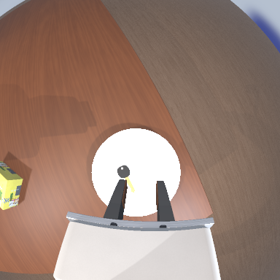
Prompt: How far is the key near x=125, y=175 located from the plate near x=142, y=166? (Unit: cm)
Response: Approx. 3.3 centimetres.

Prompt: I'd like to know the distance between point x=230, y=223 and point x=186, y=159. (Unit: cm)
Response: Approx. 126.6 centimetres.

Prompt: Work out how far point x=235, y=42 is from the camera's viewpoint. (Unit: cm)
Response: Approx. 140.4 centimetres.

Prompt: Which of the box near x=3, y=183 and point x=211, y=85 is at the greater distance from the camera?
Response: Point x=211, y=85.

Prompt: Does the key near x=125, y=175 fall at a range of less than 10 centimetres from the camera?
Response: No.

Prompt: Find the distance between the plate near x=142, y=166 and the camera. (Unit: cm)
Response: Approx. 24.4 centimetres.

